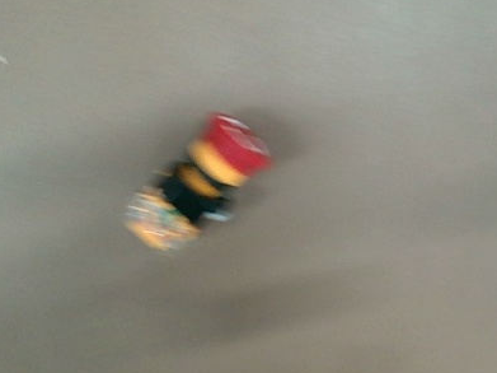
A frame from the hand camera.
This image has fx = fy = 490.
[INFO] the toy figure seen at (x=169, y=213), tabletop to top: 3.1cm.
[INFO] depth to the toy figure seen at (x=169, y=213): 26.1cm.
